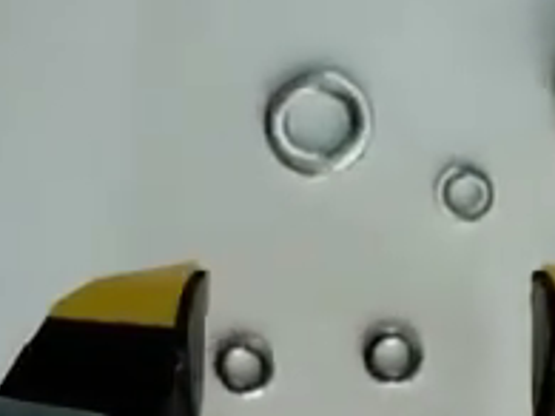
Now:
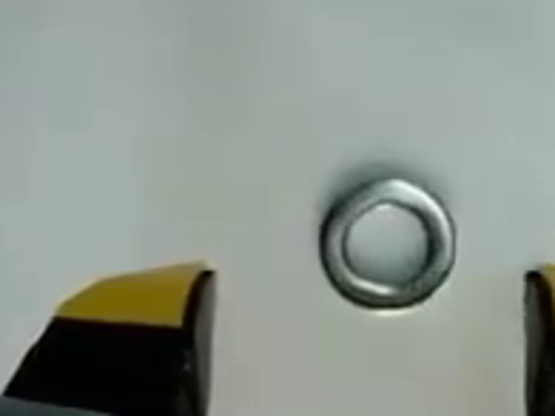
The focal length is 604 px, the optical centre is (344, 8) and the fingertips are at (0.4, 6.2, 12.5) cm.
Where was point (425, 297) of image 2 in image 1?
[350, 162]
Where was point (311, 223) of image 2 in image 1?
[257, 108]
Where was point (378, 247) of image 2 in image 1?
[311, 123]
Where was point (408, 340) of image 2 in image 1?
[338, 201]
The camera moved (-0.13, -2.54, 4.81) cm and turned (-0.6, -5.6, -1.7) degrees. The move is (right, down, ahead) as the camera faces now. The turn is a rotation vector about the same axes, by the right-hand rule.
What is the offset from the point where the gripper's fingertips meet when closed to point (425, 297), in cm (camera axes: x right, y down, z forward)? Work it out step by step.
In image 1: (350, 162)
Lens distortion: too large to triangulate
Estimated depth ≈ 14.1 cm
Right of the camera ≈ 2.1 cm
Down from the camera ≈ 7.4 cm
From the fingertips = (right, down, depth) - fingertips = (2.1, 7.4, 14.1) - (0.4, 6.2, 12.5) = (1.7, 1.2, 1.6) cm
Would closing now pinch that exact spot? no
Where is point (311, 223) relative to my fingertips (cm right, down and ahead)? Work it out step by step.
In image 1: (257, 108)
Lens distortion: small
Corrected for the turn = (257, 108) rotated by (0.6, 5.6, 1.7) degrees = (314, 99)
Shift in y = 99 - 223 = -124 px
Pixels from centre = 99 - 8 = 91 px
Depth = (focal length * move down - pixels from centre * move ahead) / shift = (604 * (-2.54) - 91 * 4.81) / (-124) = (-1534.16 - 437.71) / (-124) = -1971.87 / (-124) = 15.9 cm
Right of the camera ≈ -0.9 cm
Down from the camera ≈ 5.9 cm
From the fingertips = (right, down, depth) - fingertips = (-0.9, 5.9, 15.9) - (0.4, 6.2, 12.5) = (-1.3, -0.3, 3.4) cm
Would closing now pinch that exact spot? no
